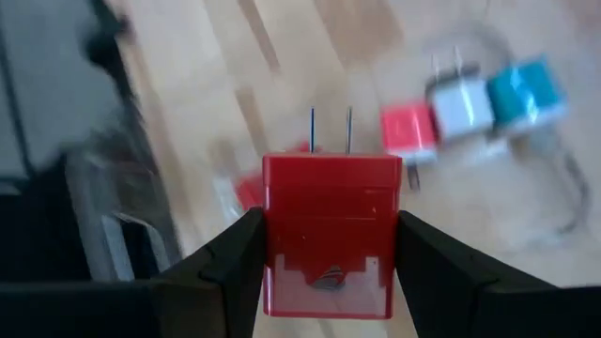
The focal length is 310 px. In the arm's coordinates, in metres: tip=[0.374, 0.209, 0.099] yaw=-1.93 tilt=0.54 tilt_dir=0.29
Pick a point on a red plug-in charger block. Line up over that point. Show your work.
Red plug-in charger block: at (331, 206)
Going straight down, the gripper lands at: (329, 222)
Error right in the picture ~ 0.004 m
Error up in the picture ~ 0.007 m
Picture right, in the arm's axes = (cos(yaw), sin(yaw)) = (cos(-1.93), sin(-1.93)) = (-0.352, -0.936)
Picture up, in the arm's axes = (-sin(yaw), cos(yaw)) = (0.936, -0.352)
Move = error right * picture right + error up * picture up = 0.004 * (-0.352, -0.936) + 0.007 * (0.936, -0.352) = (0.005, -0.006) m
New position = tip + move = (0.374, 0.209) + (0.005, -0.006) = (0.379, 0.203) m
Length of the move = sqrt(0.005**2 + (-0.006)**2) = 0.008 m
Lined up before moving (within 0.02 m)? 0.008 < 0.02, so yes
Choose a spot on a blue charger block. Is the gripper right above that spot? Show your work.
Blue charger block: at (527, 97)
Going straight down, the gripper lands at: (329, 222)
Error right in the picture ~ 0.086 m
Error up in the picture ~ 0.060 m
Picture right, in the arm's axes = (cos(yaw), sin(yaw)) = (cos(-1.93), sin(-1.93)) = (-0.352, -0.936)
Picture up, in the arm's axes = (-sin(yaw), cos(yaw)) = (0.936, -0.352)
Move = error right * picture right + error up * picture up = 0.086 * (-0.352, -0.936) + 0.060 * (0.936, -0.352) = (0.026, -0.102) m
New position = tip + move = (0.374, 0.209) + (0.026, -0.102) = (0.400, 0.107) m
Length of the move = sqrt(0.026**2 + (-0.102)**2) = 0.105 m
Lined up (within 0.02 m)? 0.105 >= 0.02, so no
